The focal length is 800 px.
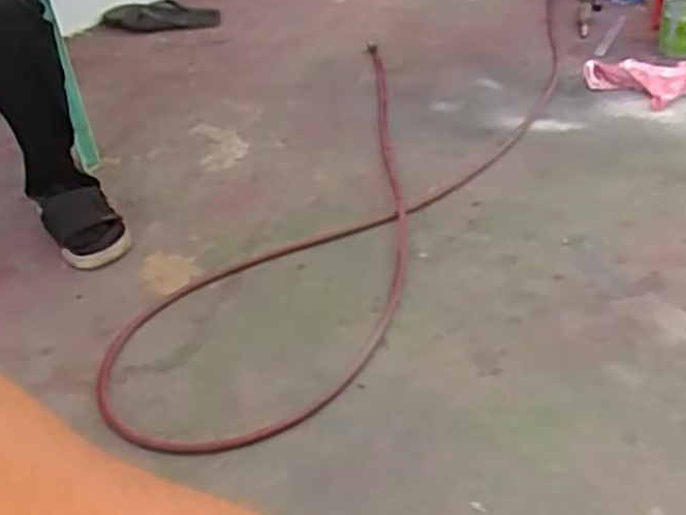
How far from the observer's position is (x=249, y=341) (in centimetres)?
114.8

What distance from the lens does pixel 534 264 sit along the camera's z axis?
1.224 meters

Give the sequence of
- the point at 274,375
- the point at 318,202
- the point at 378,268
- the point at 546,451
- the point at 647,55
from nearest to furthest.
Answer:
1. the point at 546,451
2. the point at 274,375
3. the point at 378,268
4. the point at 318,202
5. the point at 647,55

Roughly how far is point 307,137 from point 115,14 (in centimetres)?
94.1

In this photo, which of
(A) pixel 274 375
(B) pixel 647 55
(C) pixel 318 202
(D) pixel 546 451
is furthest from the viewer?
(B) pixel 647 55

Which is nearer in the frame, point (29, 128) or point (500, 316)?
point (500, 316)

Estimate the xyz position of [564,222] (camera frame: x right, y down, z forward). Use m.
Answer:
(0.361, -0.056, 1.298)

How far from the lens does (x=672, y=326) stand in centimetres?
110.5

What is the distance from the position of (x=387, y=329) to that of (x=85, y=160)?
74.2 cm

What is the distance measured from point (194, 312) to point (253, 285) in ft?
0.327

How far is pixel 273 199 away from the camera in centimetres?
148.1

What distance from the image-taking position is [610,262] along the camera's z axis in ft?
4.053

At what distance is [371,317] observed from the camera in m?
1.177

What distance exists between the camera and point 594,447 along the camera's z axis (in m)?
0.949

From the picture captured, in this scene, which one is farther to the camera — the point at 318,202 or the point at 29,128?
the point at 318,202

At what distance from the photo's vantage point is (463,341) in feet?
3.645

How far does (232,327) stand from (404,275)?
28.0 centimetres

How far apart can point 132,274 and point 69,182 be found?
0.656 feet

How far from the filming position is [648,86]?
1.690 meters

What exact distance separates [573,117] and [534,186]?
315 mm

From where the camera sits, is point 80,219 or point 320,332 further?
point 80,219

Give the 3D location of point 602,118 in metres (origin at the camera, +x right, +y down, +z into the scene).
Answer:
(0.536, -0.287, 1.638)

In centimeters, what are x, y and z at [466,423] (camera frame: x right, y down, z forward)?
(15.4, 20.6, 100.5)
